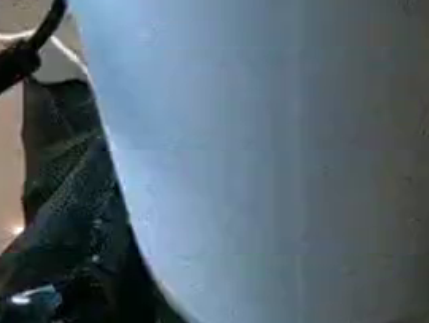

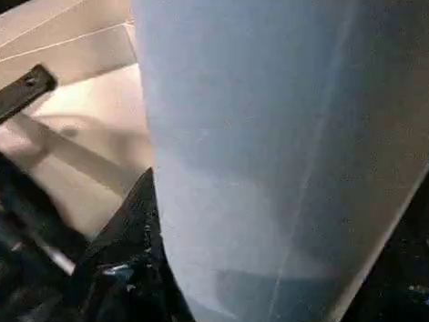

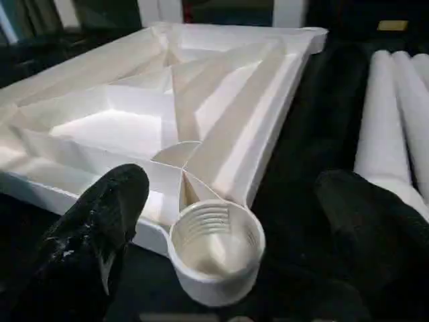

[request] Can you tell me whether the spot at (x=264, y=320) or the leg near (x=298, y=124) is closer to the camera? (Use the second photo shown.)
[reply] The leg near (x=298, y=124) is nearer.
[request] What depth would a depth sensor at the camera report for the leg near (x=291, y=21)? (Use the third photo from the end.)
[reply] Estimated at 46 mm.
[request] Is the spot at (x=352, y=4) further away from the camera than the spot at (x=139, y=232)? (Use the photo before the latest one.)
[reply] no
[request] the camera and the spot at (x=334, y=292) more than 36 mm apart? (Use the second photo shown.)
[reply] yes
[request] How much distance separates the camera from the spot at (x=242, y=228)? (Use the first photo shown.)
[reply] Somewhere near 62 mm.
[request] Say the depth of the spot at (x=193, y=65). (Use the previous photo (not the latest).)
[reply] It's 45 mm away.
